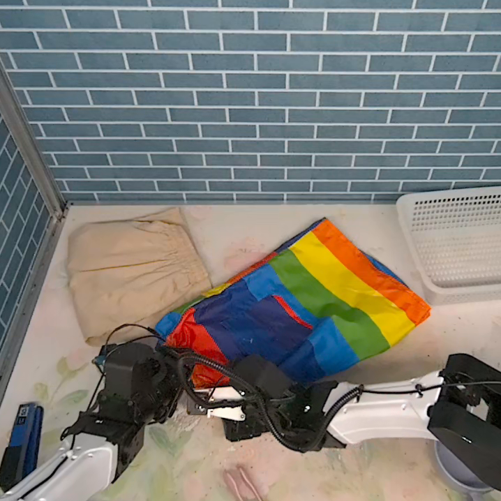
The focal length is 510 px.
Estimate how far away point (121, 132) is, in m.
1.120
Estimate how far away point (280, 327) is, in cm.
99.7
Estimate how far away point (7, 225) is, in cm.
106.5
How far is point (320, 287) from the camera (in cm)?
108.5
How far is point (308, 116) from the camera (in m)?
1.089
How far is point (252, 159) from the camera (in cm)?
118.0
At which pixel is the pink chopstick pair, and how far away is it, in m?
(252, 490), 0.798 m
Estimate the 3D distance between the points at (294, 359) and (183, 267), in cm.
31.3
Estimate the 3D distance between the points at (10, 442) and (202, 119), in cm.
70.2
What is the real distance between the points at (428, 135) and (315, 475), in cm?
73.8
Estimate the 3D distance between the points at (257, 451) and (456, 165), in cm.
77.4
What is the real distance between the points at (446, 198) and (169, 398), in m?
0.721
